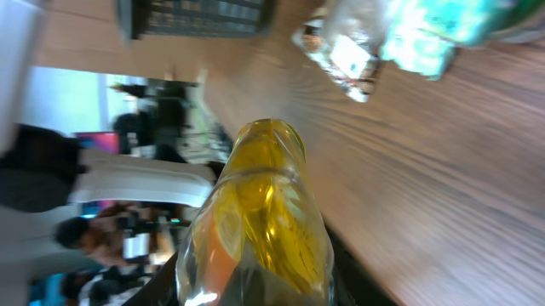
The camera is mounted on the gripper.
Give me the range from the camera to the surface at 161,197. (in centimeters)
45.2 centimeters.
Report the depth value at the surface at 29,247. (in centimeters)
361.0 centimeters.
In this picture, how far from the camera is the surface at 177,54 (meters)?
0.957 meters.
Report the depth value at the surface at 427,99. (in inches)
12.5 inches.
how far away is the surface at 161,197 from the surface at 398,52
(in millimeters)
401 millimeters.
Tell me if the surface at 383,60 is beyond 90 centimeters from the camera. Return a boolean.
False
